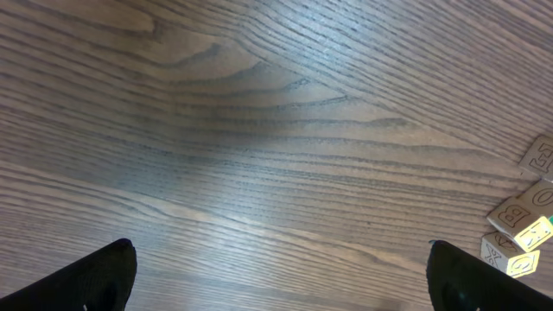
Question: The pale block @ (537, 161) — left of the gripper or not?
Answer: No.

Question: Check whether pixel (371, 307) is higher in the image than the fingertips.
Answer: No.

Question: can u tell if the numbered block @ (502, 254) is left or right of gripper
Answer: Right.

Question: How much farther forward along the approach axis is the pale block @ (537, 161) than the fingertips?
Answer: 13.4 cm.

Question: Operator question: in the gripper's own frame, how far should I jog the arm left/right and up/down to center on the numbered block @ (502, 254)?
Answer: Right: 20.7 cm / down: 12.1 cm.

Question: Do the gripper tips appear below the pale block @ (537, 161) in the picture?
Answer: Yes.

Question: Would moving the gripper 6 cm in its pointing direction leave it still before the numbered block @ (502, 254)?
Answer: Yes.

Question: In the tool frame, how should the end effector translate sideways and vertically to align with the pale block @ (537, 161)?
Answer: Right: 21.4 cm / down: 3.2 cm.

